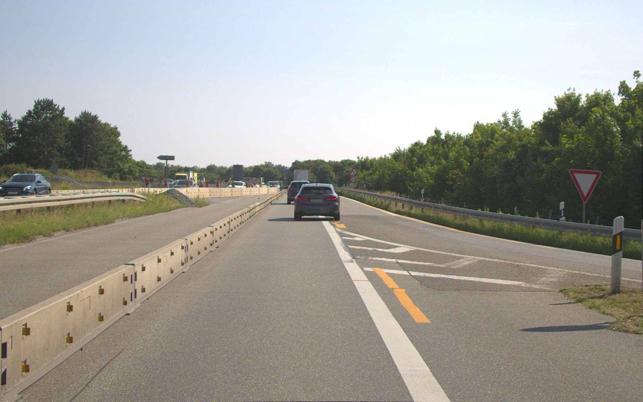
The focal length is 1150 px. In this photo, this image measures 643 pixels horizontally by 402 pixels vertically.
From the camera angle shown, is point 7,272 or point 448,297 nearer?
point 448,297

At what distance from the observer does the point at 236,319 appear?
490 inches

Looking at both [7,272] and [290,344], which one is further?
[7,272]

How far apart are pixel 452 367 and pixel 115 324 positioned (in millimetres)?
3824

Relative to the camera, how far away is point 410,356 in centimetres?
986

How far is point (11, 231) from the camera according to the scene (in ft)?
87.5

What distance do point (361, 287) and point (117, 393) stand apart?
27.3 ft

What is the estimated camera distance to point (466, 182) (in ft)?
210

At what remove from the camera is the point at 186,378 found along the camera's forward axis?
8575mm

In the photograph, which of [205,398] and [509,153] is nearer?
[205,398]

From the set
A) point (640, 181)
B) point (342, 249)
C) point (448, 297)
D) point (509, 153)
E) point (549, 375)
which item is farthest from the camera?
point (509, 153)

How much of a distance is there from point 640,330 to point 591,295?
3.50m

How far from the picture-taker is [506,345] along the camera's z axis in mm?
10533

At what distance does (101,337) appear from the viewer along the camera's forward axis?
10.8 metres

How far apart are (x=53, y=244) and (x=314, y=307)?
1325 cm

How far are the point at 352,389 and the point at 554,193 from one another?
4132 centimetres

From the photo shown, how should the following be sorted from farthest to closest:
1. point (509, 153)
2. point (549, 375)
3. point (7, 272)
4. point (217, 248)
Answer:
point (509, 153) → point (217, 248) → point (7, 272) → point (549, 375)

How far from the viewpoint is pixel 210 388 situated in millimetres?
8301

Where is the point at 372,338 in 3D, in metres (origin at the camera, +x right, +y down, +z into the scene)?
(0.51, 1.35, 11.04)

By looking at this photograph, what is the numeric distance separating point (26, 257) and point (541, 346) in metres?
13.5

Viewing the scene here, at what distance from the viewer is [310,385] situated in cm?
852

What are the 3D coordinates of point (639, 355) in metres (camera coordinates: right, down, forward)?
(2.79, 1.37, 9.99)

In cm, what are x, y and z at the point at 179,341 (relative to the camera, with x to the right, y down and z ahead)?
(-130, 133, 1064)
